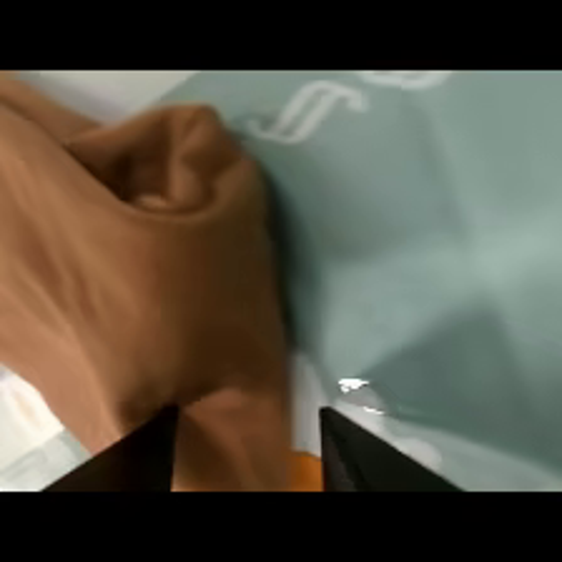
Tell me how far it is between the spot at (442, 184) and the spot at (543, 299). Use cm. around 3.0 centimetres
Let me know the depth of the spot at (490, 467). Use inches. around 5.8 inches
